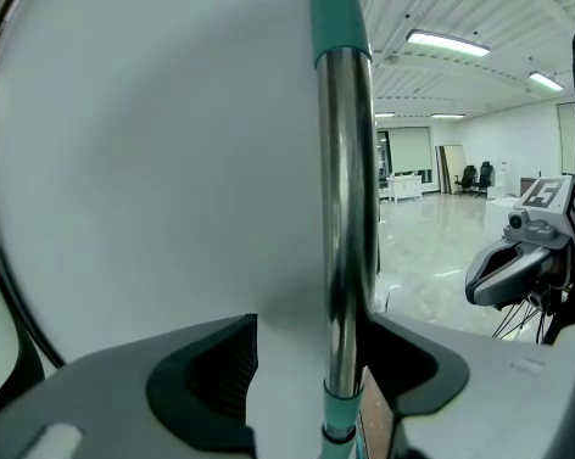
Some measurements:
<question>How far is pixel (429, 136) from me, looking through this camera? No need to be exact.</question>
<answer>422 cm.</answer>
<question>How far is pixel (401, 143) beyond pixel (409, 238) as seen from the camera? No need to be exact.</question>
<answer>193 cm.</answer>
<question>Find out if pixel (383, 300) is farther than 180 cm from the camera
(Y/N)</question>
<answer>N.</answer>
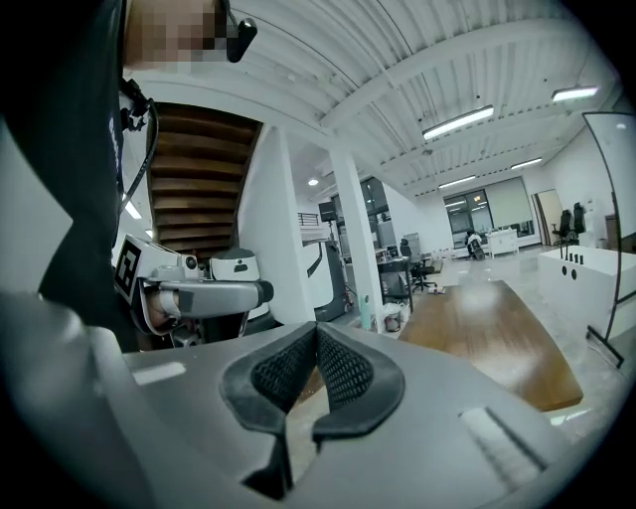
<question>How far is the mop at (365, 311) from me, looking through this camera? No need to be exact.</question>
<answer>35 cm.</answer>
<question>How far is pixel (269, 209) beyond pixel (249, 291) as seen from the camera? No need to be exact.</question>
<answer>150 cm.</answer>
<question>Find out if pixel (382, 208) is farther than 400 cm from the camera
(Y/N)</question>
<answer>Y.</answer>
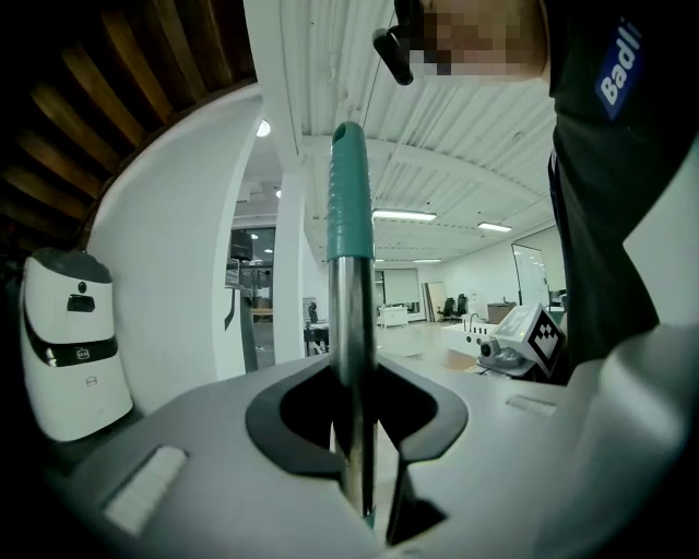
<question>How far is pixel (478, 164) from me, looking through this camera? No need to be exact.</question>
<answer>168 cm.</answer>
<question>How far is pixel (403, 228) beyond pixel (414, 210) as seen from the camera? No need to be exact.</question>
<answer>60 cm.</answer>
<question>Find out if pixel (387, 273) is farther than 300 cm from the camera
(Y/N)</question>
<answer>Y.</answer>
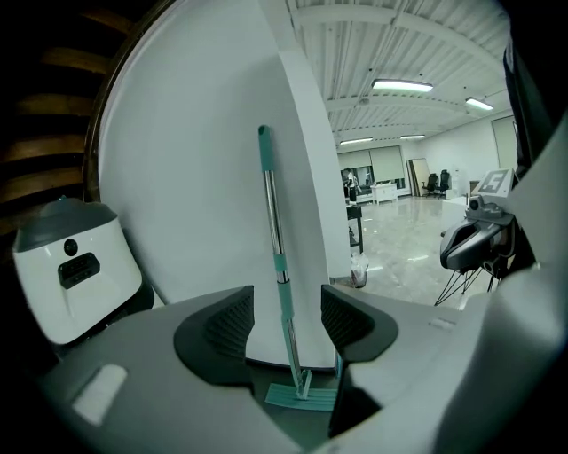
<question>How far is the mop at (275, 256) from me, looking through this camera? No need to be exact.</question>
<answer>26 cm.</answer>
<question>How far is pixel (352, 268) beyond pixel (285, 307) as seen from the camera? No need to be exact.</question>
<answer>98 cm.</answer>
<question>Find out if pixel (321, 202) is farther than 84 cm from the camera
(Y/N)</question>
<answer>Y.</answer>
